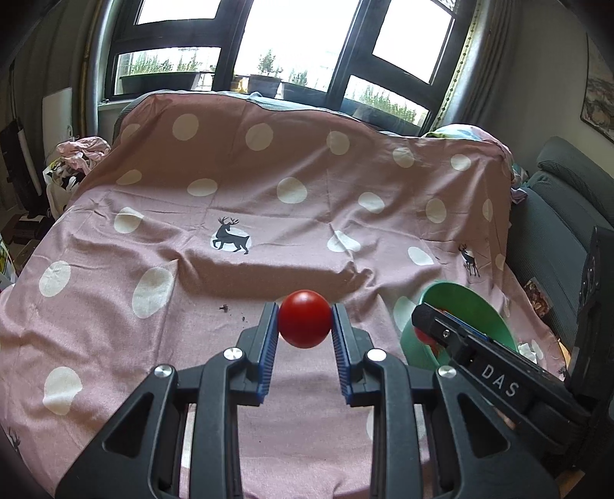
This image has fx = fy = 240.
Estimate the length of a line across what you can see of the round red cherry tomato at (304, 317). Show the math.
Physical size: about 3.0 cm
Edge pixels: (304, 289), (304, 348)
Size in pixels = 348 - 289 = 59 px
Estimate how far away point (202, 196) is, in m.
0.438
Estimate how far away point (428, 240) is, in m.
0.538
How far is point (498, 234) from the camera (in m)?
0.557
